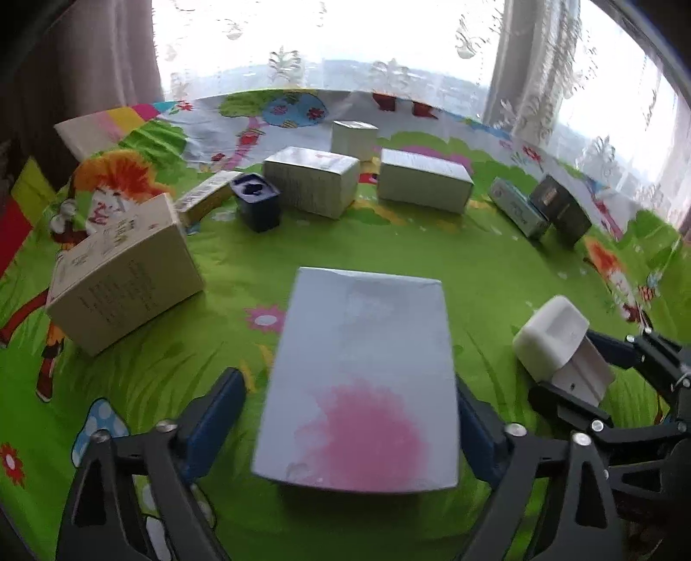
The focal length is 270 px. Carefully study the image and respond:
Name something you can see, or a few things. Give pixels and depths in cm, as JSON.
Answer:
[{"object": "smooth white box", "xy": [359, 375], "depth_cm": 8.6}]

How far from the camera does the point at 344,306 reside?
0.339 feet

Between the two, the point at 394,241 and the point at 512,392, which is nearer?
the point at 512,392

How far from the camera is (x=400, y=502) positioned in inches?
3.35

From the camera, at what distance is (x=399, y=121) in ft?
1.07

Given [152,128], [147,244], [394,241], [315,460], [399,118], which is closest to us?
[315,460]

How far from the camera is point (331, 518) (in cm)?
8.0

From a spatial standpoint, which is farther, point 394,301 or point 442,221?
point 442,221

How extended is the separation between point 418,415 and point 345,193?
16.7 cm

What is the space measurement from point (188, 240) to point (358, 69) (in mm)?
375

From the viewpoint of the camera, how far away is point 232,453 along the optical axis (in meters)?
0.10

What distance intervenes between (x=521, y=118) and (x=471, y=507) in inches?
20.84

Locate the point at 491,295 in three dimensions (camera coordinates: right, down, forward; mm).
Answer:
(102, -1, 161)

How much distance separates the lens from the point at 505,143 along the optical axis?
12.40 inches

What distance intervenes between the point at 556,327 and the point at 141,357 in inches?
9.30

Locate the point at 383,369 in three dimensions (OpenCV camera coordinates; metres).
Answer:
(0.015, 0.024, 0.088)

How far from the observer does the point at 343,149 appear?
0.26 metres

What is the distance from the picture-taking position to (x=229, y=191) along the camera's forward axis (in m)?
0.22
